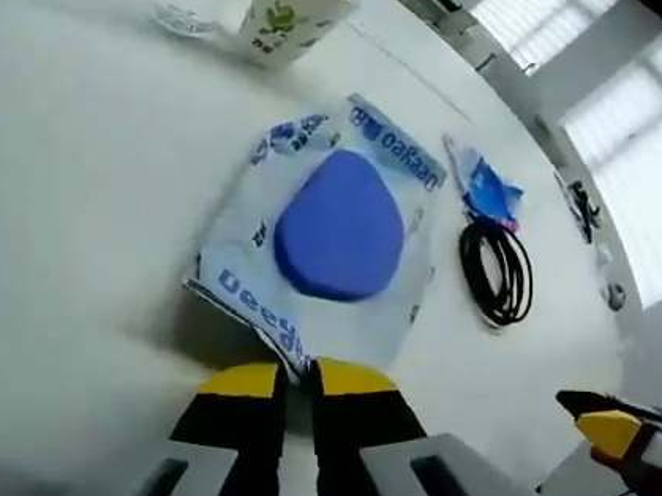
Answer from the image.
How far is the spot at pixel column 451, row 266 from where the picture was taken? No need to be exact.
=> 27 centimetres
I'm trying to figure out if the spot at pixel column 465, row 15 or the spot at pixel column 108, row 204 is closer to the camera. Which?
=> the spot at pixel column 108, row 204
Tell me whether the spot at pixel column 413, row 267 is closer to the camera than the spot at pixel column 500, row 250.
=> yes
The spot at pixel column 553, row 220 or the spot at pixel column 62, row 296: which one is nearer the camera?
=> the spot at pixel column 62, row 296
How distant is the spot at pixel column 553, row 220 from the spot at pixel column 413, row 267? No need to be exact.
=> 72 centimetres
